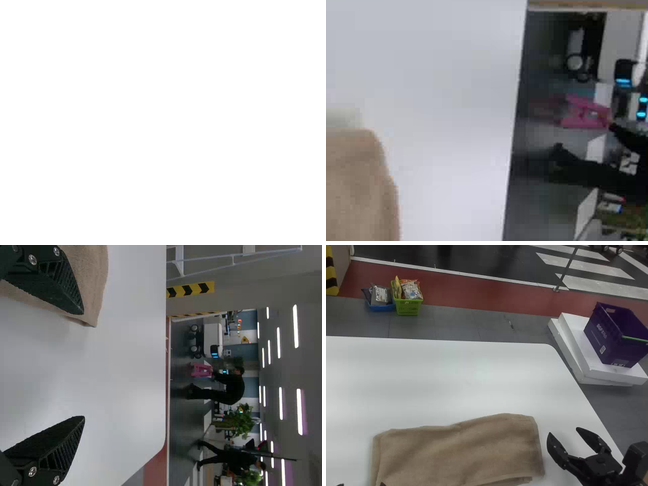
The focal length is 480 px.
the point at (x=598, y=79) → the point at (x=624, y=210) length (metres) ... 4.99
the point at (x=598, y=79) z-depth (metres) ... 4.77
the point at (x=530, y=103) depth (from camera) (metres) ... 3.75
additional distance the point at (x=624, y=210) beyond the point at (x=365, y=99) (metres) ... 8.65
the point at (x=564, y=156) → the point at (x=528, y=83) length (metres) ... 1.68
